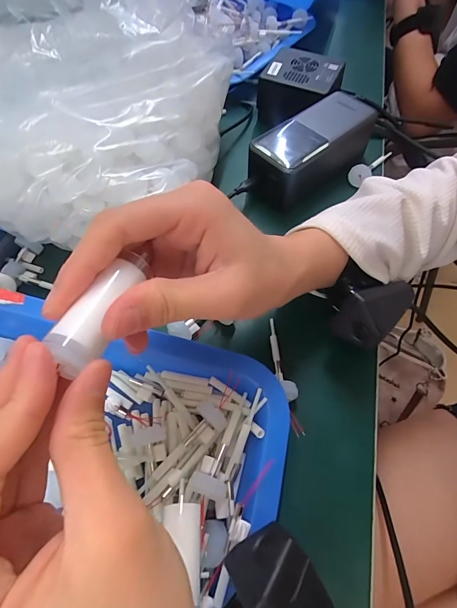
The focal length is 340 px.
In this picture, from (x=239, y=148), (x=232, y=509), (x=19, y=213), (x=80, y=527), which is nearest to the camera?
(x=80, y=527)

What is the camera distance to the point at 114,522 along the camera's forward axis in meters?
0.107

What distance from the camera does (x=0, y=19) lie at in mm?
321

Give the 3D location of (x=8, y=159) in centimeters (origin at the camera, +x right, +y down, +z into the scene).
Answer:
(-15.1, -10.1, 24.0)

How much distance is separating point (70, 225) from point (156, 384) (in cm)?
13.3

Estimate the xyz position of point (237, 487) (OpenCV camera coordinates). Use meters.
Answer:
(0.006, 0.104, 0.199)

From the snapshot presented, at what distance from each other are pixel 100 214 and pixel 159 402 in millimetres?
132

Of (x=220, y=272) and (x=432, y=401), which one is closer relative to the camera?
(x=220, y=272)

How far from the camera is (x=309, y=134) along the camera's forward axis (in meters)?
0.296

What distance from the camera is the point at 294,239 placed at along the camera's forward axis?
203mm

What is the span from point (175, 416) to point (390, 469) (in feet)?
0.805

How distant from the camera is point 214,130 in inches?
11.63

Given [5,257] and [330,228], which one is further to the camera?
[5,257]

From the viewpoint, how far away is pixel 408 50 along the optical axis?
1.688 ft

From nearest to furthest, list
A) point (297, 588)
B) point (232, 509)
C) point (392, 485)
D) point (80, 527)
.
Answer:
point (80, 527), point (297, 588), point (232, 509), point (392, 485)

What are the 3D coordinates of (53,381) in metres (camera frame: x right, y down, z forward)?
(-0.057, 0.025, 0.116)

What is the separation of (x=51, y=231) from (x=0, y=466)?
0.647ft

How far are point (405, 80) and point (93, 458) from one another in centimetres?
68.2

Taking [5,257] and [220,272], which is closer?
[220,272]

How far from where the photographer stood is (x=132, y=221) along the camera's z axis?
5.45 inches

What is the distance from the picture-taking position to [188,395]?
22.3 centimetres

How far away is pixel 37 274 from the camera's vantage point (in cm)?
28.9

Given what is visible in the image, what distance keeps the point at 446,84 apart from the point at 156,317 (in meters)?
0.607
